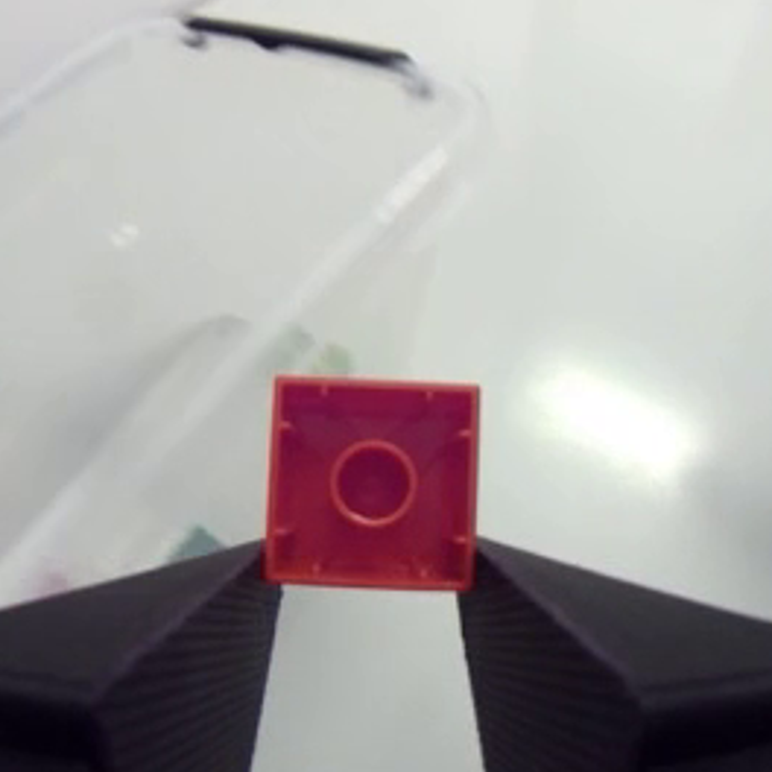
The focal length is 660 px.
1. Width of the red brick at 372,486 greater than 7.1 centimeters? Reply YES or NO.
NO.
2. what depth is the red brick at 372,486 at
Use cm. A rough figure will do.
10 centimeters.
